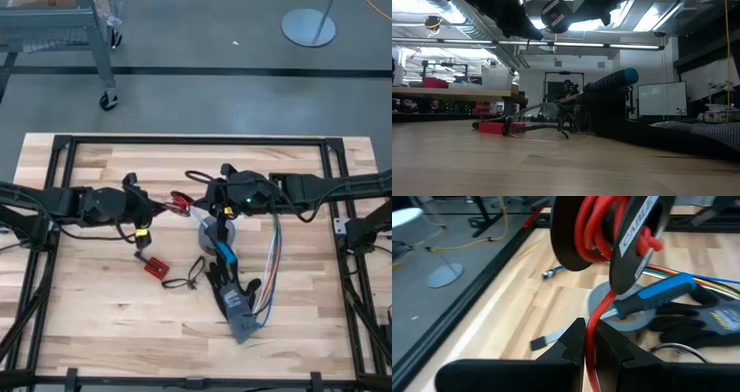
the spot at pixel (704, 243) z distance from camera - 48.2 centimeters.
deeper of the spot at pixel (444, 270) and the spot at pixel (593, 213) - The spot at pixel (444, 270).
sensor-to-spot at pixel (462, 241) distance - 269.8 centimeters.
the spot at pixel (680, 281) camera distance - 24.9 centimeters.
